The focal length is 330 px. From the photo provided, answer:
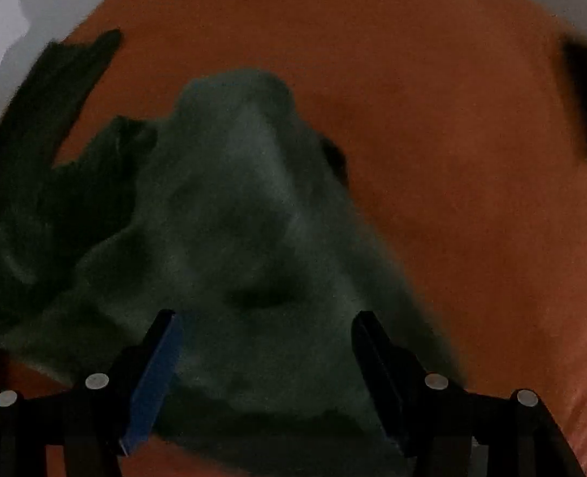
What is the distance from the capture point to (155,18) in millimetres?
391

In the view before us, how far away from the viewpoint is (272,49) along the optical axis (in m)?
0.349

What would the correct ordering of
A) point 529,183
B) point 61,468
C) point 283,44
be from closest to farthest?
point 61,468 < point 529,183 < point 283,44

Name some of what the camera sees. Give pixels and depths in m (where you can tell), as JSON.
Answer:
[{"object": "orange bed", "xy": [459, 131], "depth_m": 0.292}, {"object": "grey garment", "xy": [248, 240]}, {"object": "black garment", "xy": [16, 185]}]

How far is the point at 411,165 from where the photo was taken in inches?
11.40

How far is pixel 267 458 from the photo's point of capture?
19.7 cm

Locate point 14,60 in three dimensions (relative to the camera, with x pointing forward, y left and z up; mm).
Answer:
(324, 429, 275)

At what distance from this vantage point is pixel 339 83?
1.071ft

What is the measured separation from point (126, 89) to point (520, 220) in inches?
18.01

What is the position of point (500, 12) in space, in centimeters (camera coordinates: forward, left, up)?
(35.5, -33.4, 34.4)

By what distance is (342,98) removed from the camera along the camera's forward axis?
320 millimetres

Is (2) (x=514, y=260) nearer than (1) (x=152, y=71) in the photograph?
Yes

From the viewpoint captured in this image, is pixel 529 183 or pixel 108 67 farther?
pixel 108 67

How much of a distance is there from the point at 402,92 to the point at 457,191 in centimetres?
12.3

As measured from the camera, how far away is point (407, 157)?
293mm

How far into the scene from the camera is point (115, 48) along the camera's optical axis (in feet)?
1.223

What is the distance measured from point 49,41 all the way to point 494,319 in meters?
0.690

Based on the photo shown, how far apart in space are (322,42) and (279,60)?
6.0 centimetres
